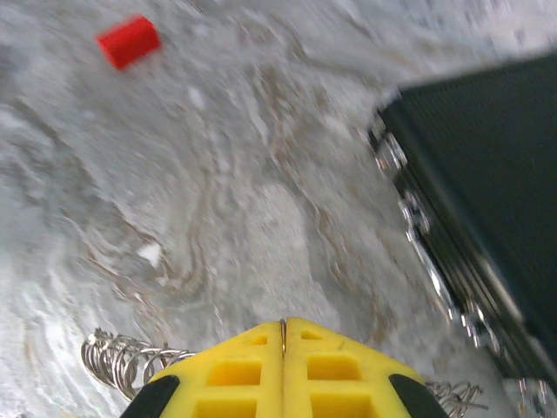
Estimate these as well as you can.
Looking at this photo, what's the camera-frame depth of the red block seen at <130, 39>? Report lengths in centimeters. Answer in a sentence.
The distance between the lens and the red block seen at <130, 39> is 37.2 cm.

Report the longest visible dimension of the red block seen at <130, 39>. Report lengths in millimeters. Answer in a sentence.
The true length of the red block seen at <130, 39>, not its pixel size, is 62 mm.

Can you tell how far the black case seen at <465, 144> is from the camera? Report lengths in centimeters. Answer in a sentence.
Relative to the camera, the black case seen at <465, 144> sits at a depth of 26.0 cm.

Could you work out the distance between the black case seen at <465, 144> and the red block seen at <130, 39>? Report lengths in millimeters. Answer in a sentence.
Between the black case seen at <465, 144> and the red block seen at <130, 39>, the distance is 355 mm.

